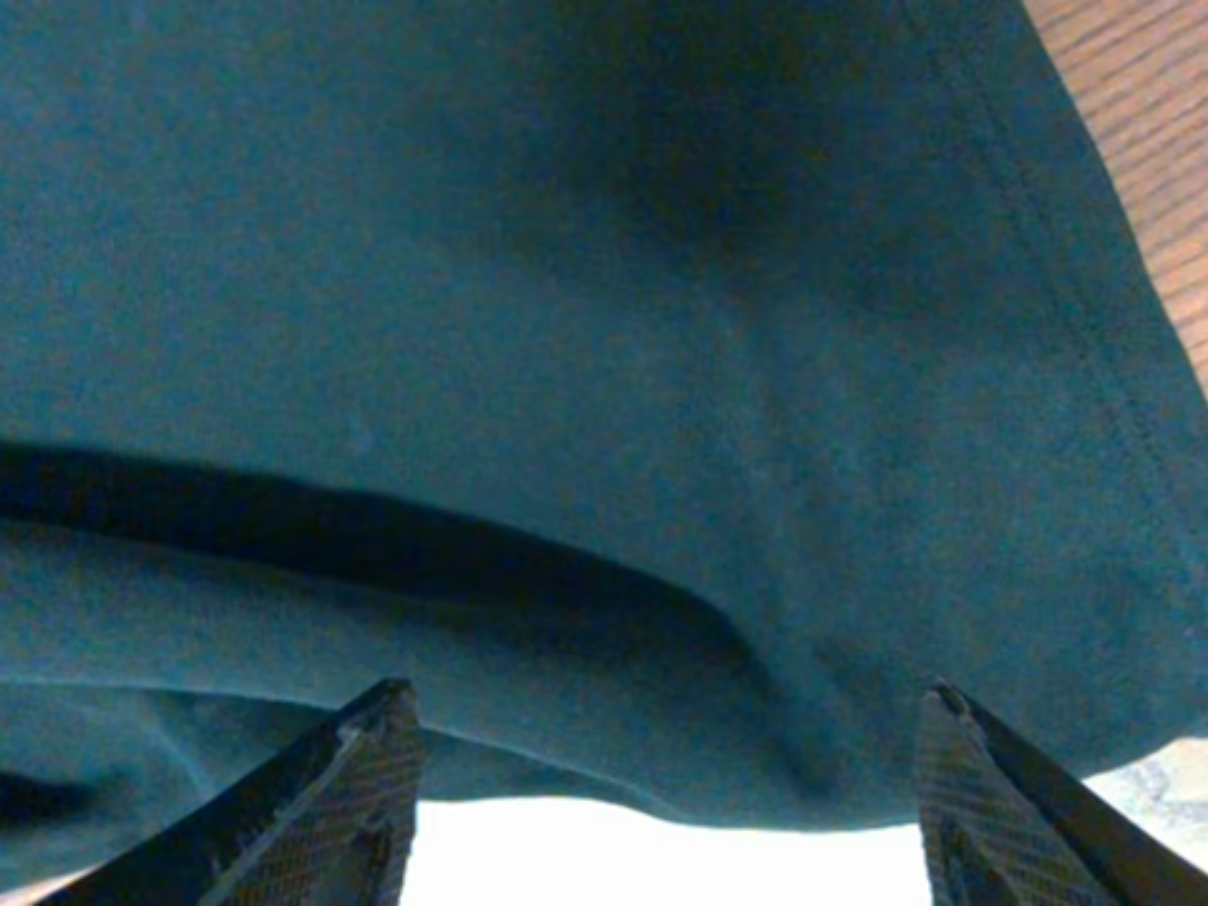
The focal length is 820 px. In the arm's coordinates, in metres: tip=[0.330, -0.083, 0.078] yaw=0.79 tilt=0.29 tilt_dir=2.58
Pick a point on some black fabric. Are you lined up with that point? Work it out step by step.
Black fabric: pixel (552, 356)
Going straight down, the gripper lands at: (697, 543)
Error right in the image ~ -0.033 m
Error up in the image ~ 0.042 m
Image right, in the arm's axes = (cos(yaw), sin(yaw)) = (cos(0.79), sin(0.79)) = (0.704, 0.710)
Image up, in the arm's axes = (-sin(yaw), cos(yaw)) = (-0.710, 0.704)
Move = error right * image right + error up * image up = -0.033 * (0.704, 0.710) + 0.042 * (-0.710, 0.704) = (-0.053, 0.006) m
Goal = tip + move = (0.330, -0.083) + (-0.053, 0.006) = (0.277, -0.077) m
Distance to move = sqrt((-0.053)**2 + 0.006**2) = 0.053 m
Lined up (within 0.02 m)? 0.053 >= 0.02, so no
